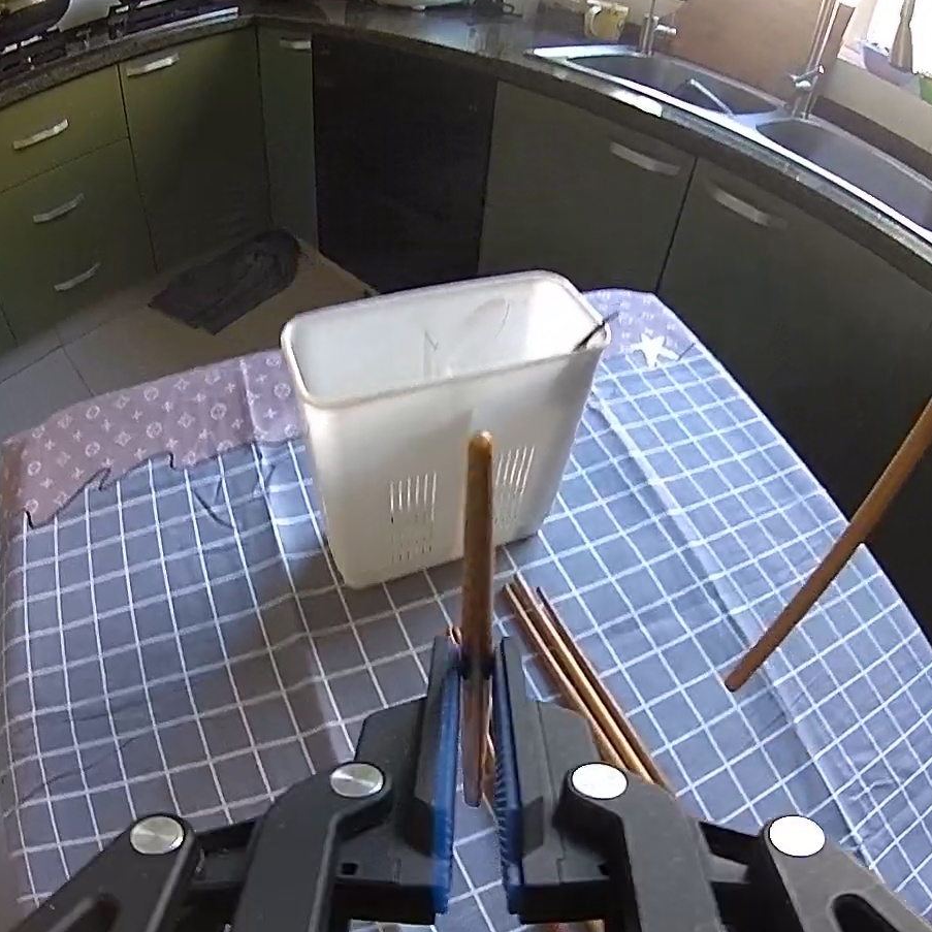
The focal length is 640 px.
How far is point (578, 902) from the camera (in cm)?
6.8
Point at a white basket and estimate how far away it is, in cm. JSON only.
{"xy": [382, 472], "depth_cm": 29.2}
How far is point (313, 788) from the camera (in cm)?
7.7
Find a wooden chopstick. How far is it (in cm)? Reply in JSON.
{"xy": [622, 722], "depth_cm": 33.0}
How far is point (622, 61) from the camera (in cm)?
103.1
